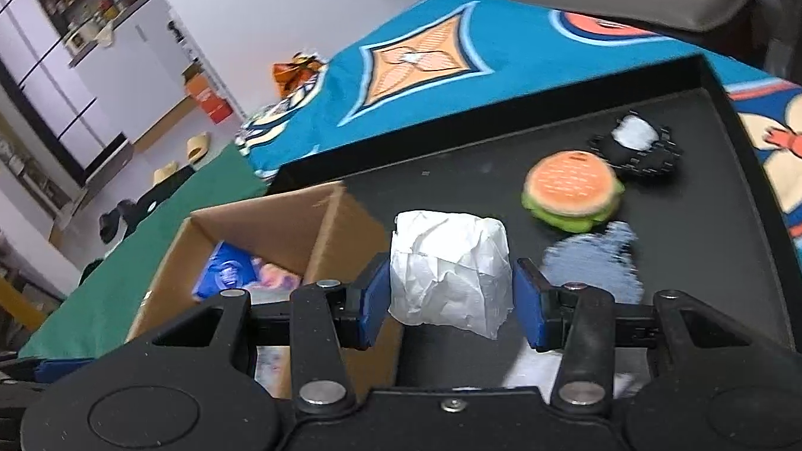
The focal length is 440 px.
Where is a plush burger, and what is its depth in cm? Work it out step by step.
Location: (572, 192)
Opposite edges: (552, 227), (594, 153)
Size in pixels = √((594 − 552)² + (227 − 153)²) = 85 px
True size ≈ 5.5 cm
Depth = focal length × true size / size in pixels = 440 × 5.5 / 85 = 28.5 cm
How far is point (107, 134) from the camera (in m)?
2.453
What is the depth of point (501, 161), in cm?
35.4
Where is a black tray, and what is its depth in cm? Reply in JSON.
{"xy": [459, 159], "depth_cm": 37.7}
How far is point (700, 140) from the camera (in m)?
0.281
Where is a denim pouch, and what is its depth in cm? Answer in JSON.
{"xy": [596, 266], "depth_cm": 23.5}
